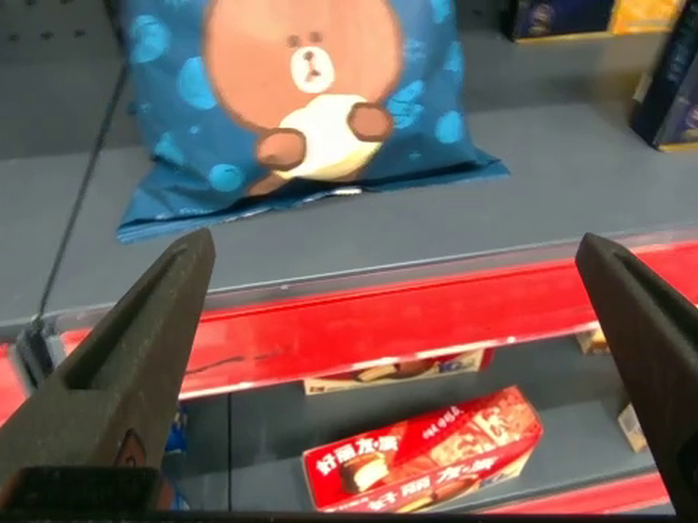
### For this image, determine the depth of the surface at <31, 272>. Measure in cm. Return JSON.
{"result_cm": 23.5}

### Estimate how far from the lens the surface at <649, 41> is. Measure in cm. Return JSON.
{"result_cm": 44.8}

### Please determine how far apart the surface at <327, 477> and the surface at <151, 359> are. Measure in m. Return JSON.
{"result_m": 0.449}

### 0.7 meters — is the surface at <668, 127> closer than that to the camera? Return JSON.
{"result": true}

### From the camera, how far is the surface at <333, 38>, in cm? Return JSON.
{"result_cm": 22.2}

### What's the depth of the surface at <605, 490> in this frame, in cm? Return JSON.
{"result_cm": 59.4}

